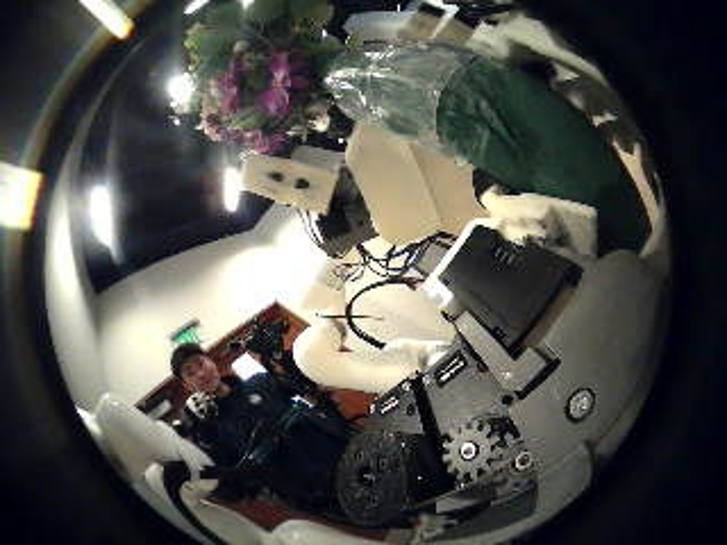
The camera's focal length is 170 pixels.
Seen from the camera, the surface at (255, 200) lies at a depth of 2.6 m.
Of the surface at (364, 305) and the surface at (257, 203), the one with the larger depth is the surface at (257, 203).
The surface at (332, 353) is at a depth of 0.4 m.
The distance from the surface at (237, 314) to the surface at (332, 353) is 1.5 m.
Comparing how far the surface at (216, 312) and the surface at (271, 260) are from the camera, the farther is the surface at (271, 260).
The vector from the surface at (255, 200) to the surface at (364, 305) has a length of 2.5 m.
